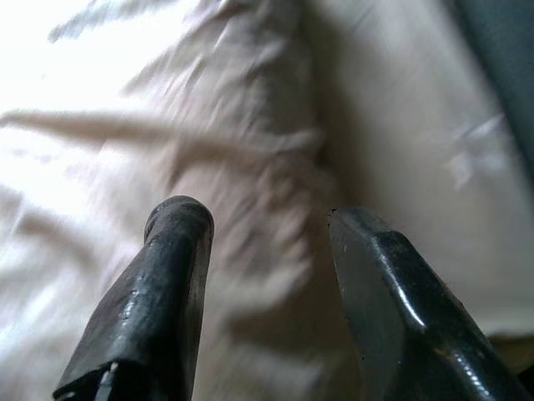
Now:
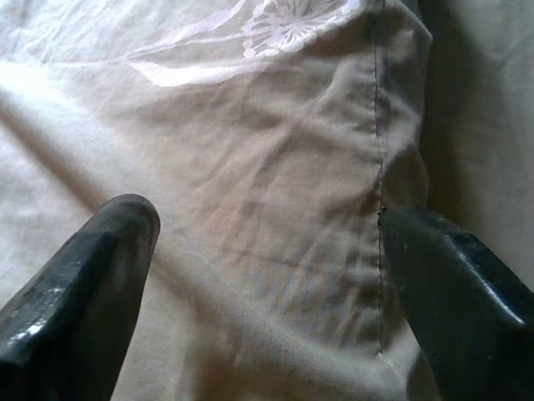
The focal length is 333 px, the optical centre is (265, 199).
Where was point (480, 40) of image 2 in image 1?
[349, 13]
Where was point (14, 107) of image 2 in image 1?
[59, 115]
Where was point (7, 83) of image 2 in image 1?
[53, 106]
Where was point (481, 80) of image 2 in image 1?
[356, 34]
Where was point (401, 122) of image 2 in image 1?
[275, 41]
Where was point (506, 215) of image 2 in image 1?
[391, 102]
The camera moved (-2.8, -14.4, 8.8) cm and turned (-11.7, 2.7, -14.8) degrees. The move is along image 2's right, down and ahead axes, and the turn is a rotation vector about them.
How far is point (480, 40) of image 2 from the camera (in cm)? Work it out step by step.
Match in image 1: (349, 13)
Lens distortion: small
Without the rotation = (349, 13) rotated by (11.7, -2.7, 14.8) degrees = (403, -53)
Shift in y = -53 - 40 = -93 px
Pixels from centre = -53 - 199 = -252 px
Depth = (focal length * move down - pixels from centre * move ahead) / shift = (333 * (-14.4) - (-252) * 8.8) / (-93) = (-4795.2 - (-2217.6)) / (-93) = -2577.6 / (-93) = 27.7 cm
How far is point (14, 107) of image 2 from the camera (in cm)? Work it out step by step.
Match in image 1: (59, 115)
Lens distortion: small
Without the rotation = (59, 115) rotated by (11.7, -2.7, 14.8) degrees = (57, -27)
Shift in y = -27 - 107 = -134 px
Pixels from centre = -27 - 199 = -226 px
Depth = (focal length * move down - pixels from centre * move ahead) / shift = (333 * (-14.4) - (-226) * 8.8) / (-134) = (-4795.2 - (-1988.8)) / (-134) = -2806.4 / (-134) = 20.9 cm
